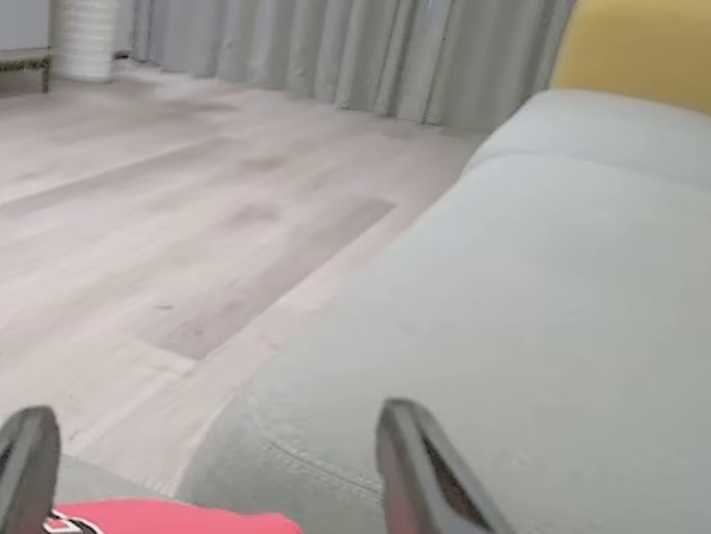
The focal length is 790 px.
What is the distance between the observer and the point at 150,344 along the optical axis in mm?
1250

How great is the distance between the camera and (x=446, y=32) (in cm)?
342.8

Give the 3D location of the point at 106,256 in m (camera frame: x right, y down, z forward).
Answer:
(-0.501, -0.025, 1.548)

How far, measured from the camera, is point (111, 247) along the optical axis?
1.603 metres

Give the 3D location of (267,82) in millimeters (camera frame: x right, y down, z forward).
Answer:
(-409, -831, 3690)

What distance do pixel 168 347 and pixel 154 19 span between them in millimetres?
2871

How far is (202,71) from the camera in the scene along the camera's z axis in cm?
374.4

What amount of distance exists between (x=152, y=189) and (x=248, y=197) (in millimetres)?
256

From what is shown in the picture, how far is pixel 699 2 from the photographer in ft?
8.011

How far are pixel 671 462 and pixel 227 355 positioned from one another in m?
0.852

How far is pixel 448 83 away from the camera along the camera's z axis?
349.3cm

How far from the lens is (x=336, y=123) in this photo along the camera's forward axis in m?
3.217

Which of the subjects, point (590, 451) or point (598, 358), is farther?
point (598, 358)

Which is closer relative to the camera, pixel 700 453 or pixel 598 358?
pixel 700 453

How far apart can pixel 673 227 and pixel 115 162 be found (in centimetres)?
155.2

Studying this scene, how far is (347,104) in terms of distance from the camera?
359.3 cm

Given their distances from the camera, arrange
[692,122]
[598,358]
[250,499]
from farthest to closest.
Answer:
[692,122]
[598,358]
[250,499]

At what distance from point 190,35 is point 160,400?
294.7cm

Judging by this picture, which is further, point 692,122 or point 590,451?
point 692,122

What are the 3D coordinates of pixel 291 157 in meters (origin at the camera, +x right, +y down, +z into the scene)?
(-0.211, -0.347, 2.590)

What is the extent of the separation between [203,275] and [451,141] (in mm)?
1890

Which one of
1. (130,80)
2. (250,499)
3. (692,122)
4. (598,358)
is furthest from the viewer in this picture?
(130,80)

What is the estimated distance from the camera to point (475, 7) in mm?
3395
